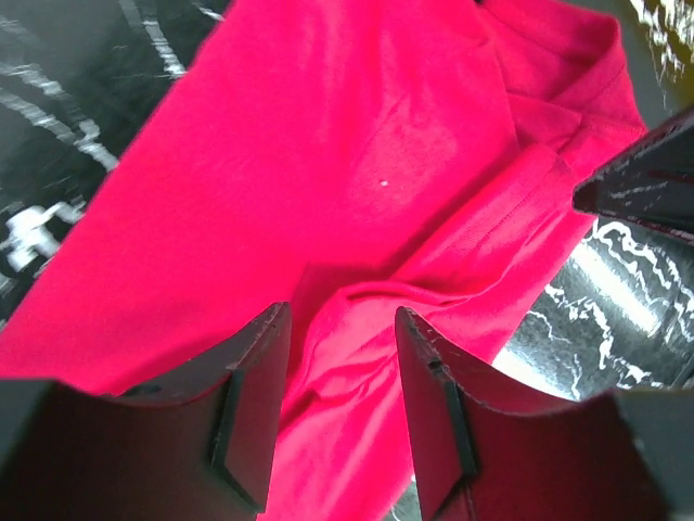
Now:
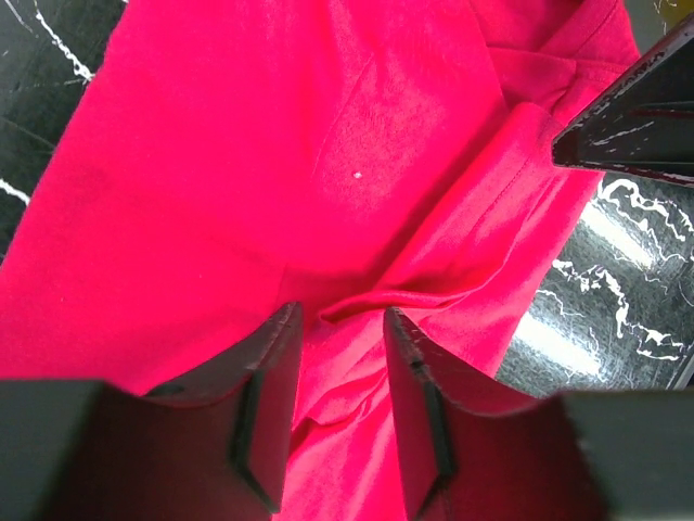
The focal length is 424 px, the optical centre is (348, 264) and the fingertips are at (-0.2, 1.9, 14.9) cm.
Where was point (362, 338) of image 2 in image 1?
[370, 323]
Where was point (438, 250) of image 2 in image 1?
[445, 257]
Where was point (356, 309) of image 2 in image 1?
[368, 294]
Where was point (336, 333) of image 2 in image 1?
[349, 313]
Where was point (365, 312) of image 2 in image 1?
[376, 298]
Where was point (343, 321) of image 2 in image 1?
[356, 302]
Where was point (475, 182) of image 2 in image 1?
[484, 204]
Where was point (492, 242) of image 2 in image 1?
[493, 259]
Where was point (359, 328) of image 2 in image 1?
[368, 313]
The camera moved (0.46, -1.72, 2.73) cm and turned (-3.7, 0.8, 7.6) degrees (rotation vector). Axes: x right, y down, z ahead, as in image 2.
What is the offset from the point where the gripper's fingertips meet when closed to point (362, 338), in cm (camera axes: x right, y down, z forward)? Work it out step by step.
Same point in image 1: (370, 323)
Lens distortion: small
With the camera's turn undone = (370, 323) rotated by (3.7, -0.8, -7.6) degrees = (370, 292)
Disparity in y = 292 - 338 = -46 px
Pixels from centre = 292 - 264 = 28 px
Depth = (focal length * move down - pixels from centre * move ahead) / disparity = (424 * (-1.72) - 28 * 2.73) / (-46) = (-729.28 - 76.44) / (-46) = -805.72 / (-46) = 17.5 cm
Right of the camera = (x - centre x) * depth / focal length = (362 - 348) * 17.5 / 424 = 0.6 cm
Down from the camera = (y - centre y) * depth / focal length = (338 - 264) * 17.5 / 424 = 3.1 cm
Offset = (right, down, depth) - fingertips = (0.6, 3.1, 17.5) - (-0.2, 1.9, 14.9) = (0.8, 1.2, 2.6) cm
Would the fingertips close on that exact spot? no
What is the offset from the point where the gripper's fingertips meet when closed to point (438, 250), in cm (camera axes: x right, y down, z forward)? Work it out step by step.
Same point in image 1: (445, 257)
Lens distortion: small
With the camera's turn undone = (445, 257) rotated by (3.7, -0.8, -7.6) degrees = (436, 217)
Disparity in y = 217 - 250 = -33 px
Pixels from centre = 217 - 264 = -47 px
Depth = (focal length * move down - pixels from centre * move ahead) / disparity = (424 * (-1.72) - (-47) * 2.73) / (-33) = (-729.28 - (-128.31)) / (-33) = -600.97 / (-33) = 18.2 cm
Right of the camera = (x - centre x) * depth / focal length = (438 - 348) * 18.2 / 424 = 3.9 cm
Down from the camera = (y - centre y) * depth / focal length = (250 - 264) * 18.2 / 424 = -0.6 cm
Offset = (right, down, depth) - fingertips = (3.9, -0.6, 18.2) - (-0.2, 1.9, 14.9) = (4.1, -2.5, 3.3) cm
Would the fingertips close on that exact spot? no
